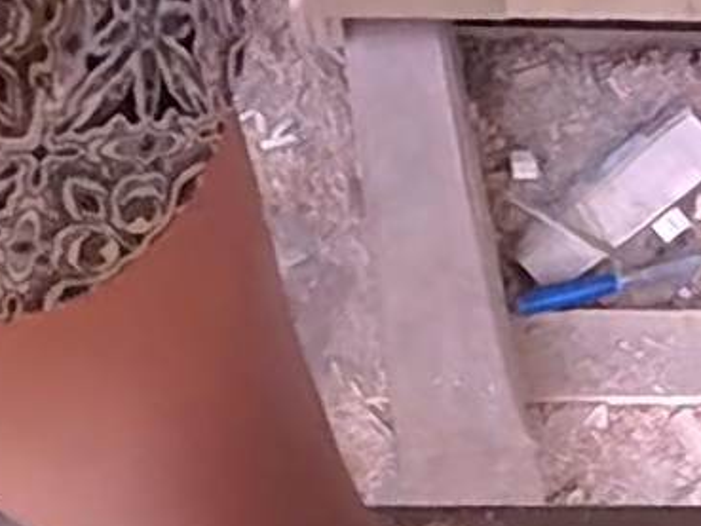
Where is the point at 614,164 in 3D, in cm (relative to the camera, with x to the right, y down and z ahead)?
(28.6, -10.7, 134.2)

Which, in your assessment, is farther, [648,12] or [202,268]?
[648,12]

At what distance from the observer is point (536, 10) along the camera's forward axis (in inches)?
49.21

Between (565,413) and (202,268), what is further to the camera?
(565,413)

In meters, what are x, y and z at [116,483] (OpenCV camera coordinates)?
(-0.053, 0.050, 0.292)

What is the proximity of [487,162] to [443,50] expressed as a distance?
0.424ft

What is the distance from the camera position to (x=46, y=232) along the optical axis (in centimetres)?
19.3

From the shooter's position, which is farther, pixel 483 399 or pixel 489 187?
pixel 489 187

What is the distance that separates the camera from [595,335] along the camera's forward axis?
1.244 metres

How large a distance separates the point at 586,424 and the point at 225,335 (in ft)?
3.284

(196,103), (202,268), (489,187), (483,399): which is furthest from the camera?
(489,187)

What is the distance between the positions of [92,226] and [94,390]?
0.081m

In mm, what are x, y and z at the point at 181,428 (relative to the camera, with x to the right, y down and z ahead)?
(-37, 37, 285)

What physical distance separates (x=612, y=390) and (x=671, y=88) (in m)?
0.382

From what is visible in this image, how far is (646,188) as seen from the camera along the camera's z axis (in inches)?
52.78

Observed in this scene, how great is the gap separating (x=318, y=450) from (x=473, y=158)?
100.6 centimetres

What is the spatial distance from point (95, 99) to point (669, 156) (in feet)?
4.065

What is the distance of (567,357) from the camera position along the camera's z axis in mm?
1237

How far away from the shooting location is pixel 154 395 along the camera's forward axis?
0.275m

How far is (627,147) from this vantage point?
53.57 inches

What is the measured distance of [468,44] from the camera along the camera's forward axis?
1430mm

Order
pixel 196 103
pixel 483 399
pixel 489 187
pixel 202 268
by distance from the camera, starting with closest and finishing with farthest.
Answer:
pixel 196 103
pixel 202 268
pixel 483 399
pixel 489 187

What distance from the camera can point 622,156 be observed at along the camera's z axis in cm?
134.9
